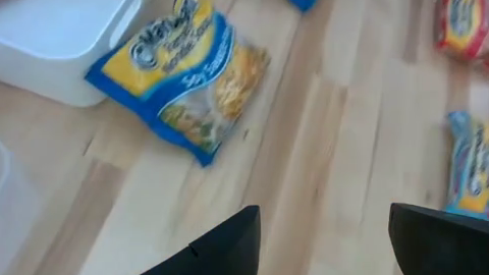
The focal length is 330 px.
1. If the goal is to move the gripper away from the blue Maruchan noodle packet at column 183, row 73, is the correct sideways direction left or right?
Right.
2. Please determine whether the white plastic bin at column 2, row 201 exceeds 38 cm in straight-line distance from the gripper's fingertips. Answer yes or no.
No.
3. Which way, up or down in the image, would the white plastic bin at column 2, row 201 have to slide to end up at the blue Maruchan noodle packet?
Up.
